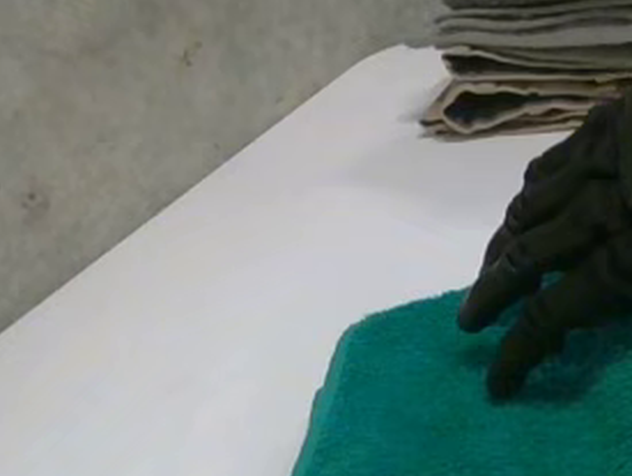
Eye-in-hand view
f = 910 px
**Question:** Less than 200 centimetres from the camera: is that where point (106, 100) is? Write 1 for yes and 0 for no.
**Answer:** 1

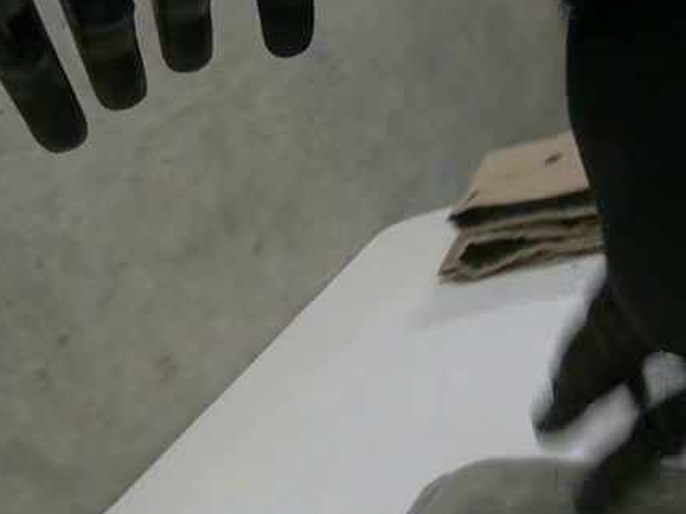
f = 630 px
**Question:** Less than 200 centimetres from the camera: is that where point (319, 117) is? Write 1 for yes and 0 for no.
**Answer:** 1

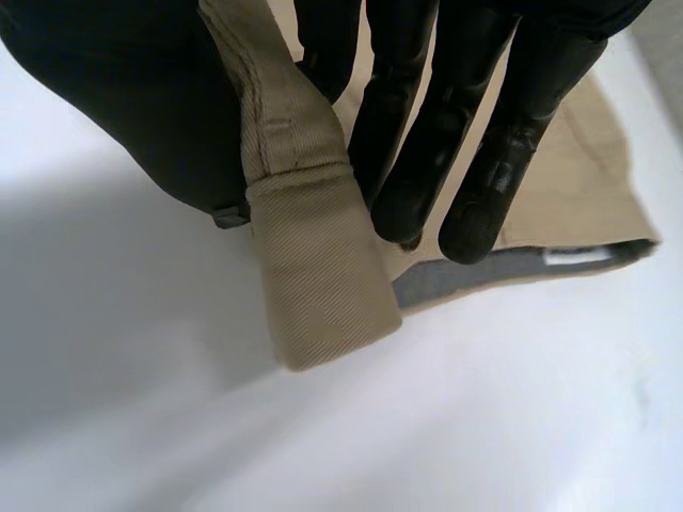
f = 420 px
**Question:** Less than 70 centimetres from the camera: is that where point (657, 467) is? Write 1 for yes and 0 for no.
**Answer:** 1

